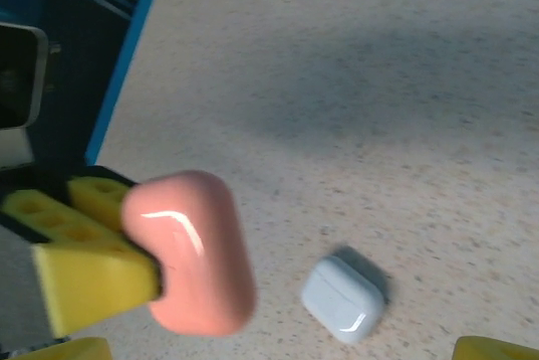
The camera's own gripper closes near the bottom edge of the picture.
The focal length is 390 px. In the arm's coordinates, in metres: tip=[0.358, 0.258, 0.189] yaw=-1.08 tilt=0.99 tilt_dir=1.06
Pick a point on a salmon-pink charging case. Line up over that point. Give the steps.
Salmon-pink charging case: at (180, 216)
Spot straight below the gripper: (478, 346)
Offset right in the picture ≈ -0.035 m
Offset up in the picture ≈ 0.041 m
Picture right, in the arm's axes = (cos(yaw), sin(yaw)) = (cos(-1.08), sin(-1.08)) = (0.471, -0.882)
Picture up, in the arm's axes = (-sin(yaw), cos(yaw)) = (0.882, 0.471)
Move = offset right × picture right + offset up × picture up = -0.035 × (0.471, -0.882) + 0.041 × (0.882, 0.471) = (0.020, 0.050) m
Target = tip + move = (0.358, 0.258) + (0.020, 0.050) = (0.378, 0.308) m
Length of the move = √(0.020² + 0.050²) = 0.054 m
Lined up to begin with (within 0.02 m)? 0.054 ≥ 0.02, so no
